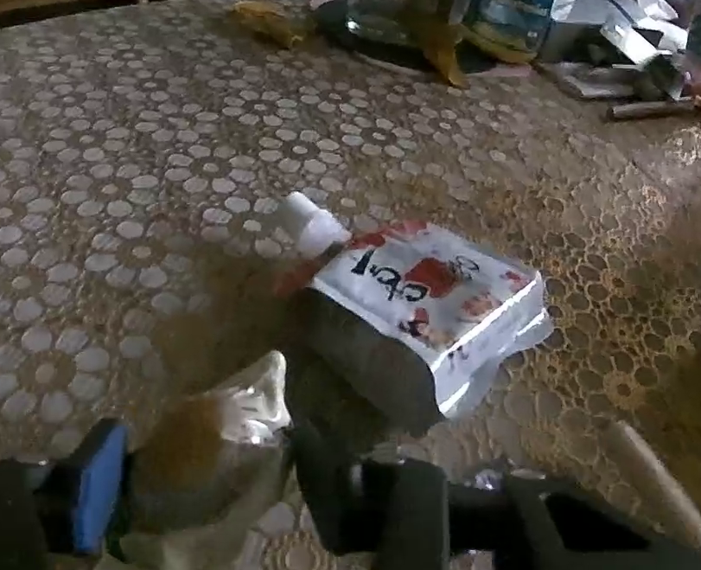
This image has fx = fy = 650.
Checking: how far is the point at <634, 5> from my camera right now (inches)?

about 20.5 in

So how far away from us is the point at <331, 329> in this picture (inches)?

about 7.9 in

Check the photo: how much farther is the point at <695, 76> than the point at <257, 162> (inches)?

about 8.0 in

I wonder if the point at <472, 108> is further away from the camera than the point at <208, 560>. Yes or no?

yes

